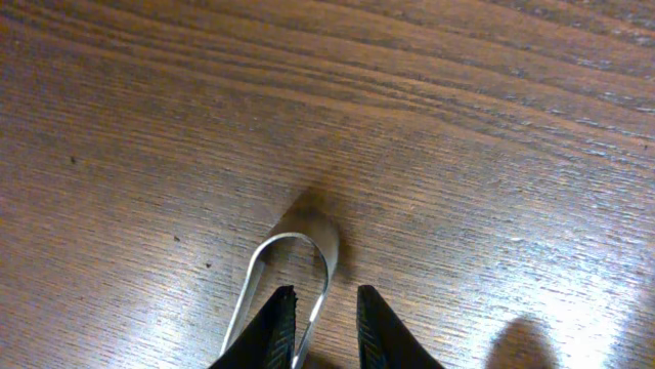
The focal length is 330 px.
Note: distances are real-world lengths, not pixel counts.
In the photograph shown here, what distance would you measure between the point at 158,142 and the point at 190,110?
0.050ft

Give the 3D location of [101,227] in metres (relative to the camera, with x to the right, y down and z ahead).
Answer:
(-0.077, 0.014, 0.111)

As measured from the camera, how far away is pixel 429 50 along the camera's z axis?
8.2cm

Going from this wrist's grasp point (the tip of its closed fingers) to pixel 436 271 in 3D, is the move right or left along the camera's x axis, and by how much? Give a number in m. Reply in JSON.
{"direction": "right", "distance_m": 0.033}

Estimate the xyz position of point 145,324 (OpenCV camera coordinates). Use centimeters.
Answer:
(-6.8, 5.1, 12.2)

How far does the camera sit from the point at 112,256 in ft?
0.375

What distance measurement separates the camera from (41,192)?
0.110 metres

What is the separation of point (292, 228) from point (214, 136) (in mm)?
35

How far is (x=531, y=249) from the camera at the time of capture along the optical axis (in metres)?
0.093

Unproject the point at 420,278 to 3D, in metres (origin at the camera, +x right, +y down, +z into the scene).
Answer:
(0.028, 0.028, 0.101)

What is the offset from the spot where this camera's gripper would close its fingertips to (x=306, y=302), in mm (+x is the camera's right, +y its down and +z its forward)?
(-6, 5, 14)

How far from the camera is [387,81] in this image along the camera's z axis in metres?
0.085

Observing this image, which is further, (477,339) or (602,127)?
(477,339)

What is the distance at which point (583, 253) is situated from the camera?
9.2 cm

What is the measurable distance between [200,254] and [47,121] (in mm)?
62

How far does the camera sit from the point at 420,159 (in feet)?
0.295

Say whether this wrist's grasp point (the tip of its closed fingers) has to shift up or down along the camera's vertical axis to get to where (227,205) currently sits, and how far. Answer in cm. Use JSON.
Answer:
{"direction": "up", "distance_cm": 2.7}

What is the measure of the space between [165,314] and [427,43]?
4.81 inches

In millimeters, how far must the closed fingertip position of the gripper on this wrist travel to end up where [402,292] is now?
25

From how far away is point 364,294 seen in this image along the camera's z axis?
0.085m

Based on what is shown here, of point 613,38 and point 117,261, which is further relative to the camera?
point 117,261

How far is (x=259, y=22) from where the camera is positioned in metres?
0.085

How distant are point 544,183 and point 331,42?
0.220ft

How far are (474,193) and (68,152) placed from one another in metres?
0.124
